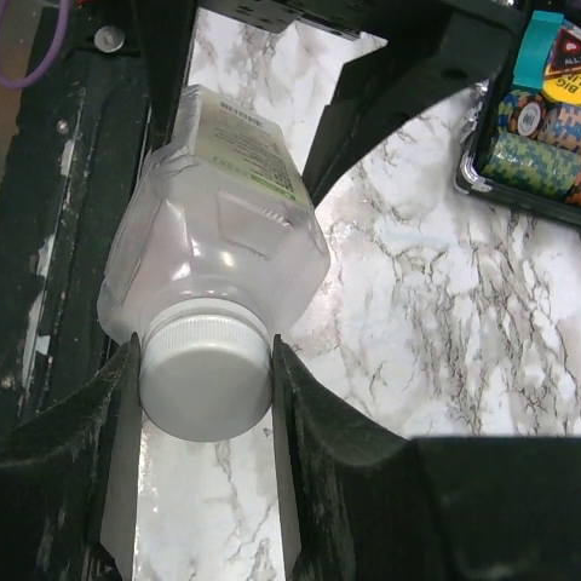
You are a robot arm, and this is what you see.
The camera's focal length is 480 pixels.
1. How far does the hand need to go straight ahead to be even with the bottle?
2.5cm
2. In gripper-forward terms, how far away is the barcode at column 247, row 118 from the tips?
15.0cm
3. If you want to line up with the barcode at column 247, row 118, is it a left or a right move?
right
4. What distance is the white cap from the robot's fingertips?
1.7cm
